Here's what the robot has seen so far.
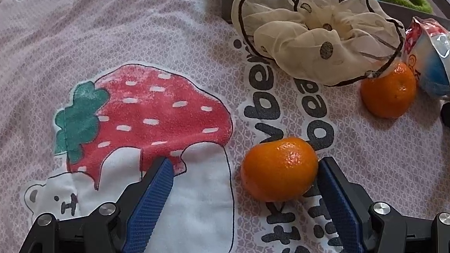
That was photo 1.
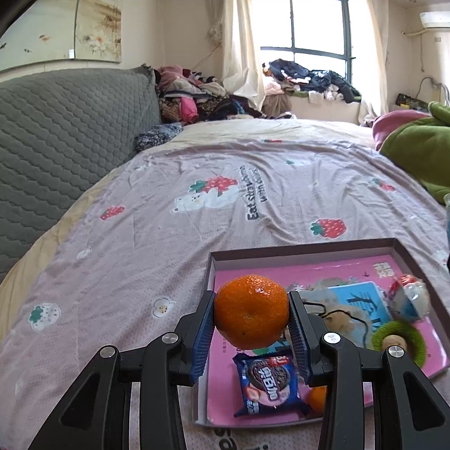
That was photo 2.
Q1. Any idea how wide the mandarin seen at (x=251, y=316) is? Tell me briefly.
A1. It's about 1.4 inches across.

